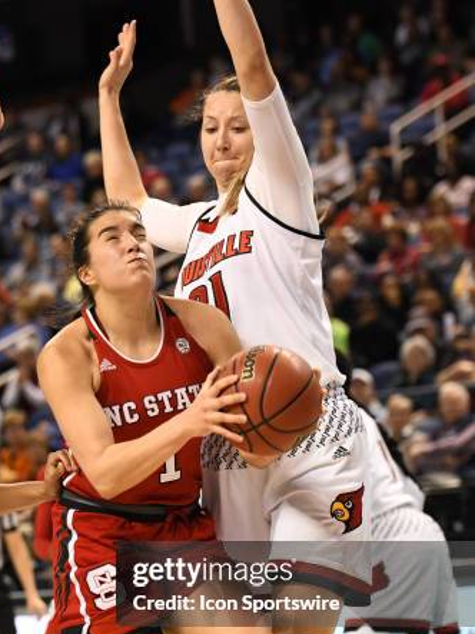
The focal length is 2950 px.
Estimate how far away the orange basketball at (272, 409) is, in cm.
789.8
